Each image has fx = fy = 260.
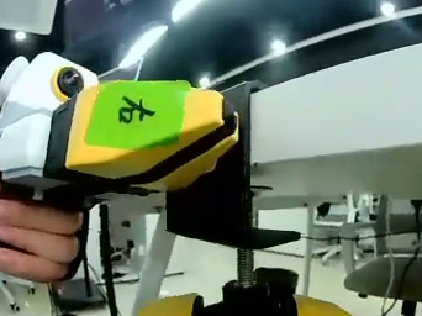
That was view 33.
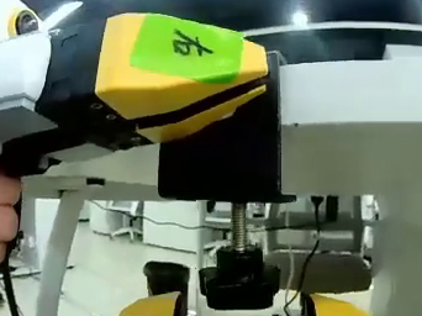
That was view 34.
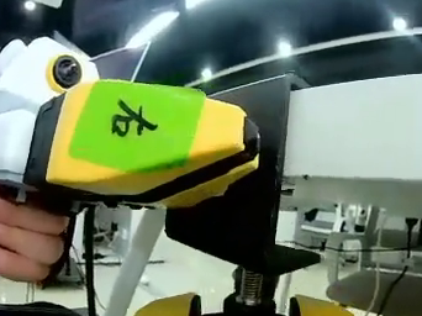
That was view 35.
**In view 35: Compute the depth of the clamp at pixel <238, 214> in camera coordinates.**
Looks like 0.069m.

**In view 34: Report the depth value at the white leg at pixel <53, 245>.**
0.482m, roughly.

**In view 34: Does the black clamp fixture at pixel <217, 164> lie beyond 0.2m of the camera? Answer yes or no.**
no

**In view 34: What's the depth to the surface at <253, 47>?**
Around 0.069m.

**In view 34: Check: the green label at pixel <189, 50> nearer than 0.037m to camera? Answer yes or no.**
no

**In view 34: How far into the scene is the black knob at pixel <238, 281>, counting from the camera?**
0.093m.

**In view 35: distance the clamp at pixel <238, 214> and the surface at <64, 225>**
About 0.115m apart.

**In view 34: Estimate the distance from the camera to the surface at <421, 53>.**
Depth: 2.312m.

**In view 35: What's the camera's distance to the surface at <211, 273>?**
Around 2.031m.

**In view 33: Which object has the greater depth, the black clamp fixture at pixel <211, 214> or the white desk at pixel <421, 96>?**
The black clamp fixture is deeper.

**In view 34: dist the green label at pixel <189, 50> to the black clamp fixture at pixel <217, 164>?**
0.040m or so.

